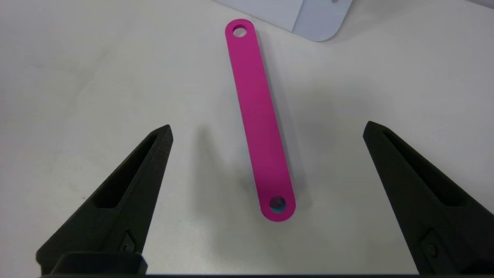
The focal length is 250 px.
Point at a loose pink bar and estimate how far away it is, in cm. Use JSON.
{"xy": [259, 120], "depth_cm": 15.1}
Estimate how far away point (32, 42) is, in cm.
18.9
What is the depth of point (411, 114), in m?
0.158
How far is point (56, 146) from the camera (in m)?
0.168
